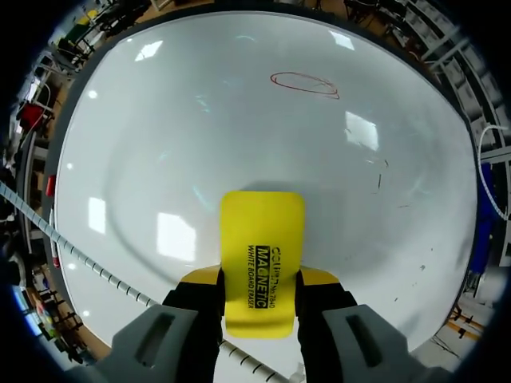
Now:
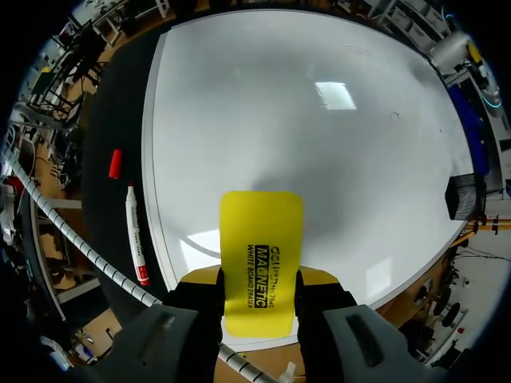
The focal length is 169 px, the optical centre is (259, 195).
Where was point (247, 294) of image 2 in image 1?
moved
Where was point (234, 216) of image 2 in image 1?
moved
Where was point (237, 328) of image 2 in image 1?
moved
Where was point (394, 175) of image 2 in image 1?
hidden
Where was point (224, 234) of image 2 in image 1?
moved
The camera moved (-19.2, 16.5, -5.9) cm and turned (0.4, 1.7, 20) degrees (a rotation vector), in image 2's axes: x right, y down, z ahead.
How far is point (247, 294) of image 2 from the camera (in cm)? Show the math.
In image 1: it moved, so can't triangulate
Depth by eye ≈ 8.6 cm
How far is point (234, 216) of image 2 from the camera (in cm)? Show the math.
In image 1: it moved, so can't triangulate
Depth by eye ≈ 9.1 cm
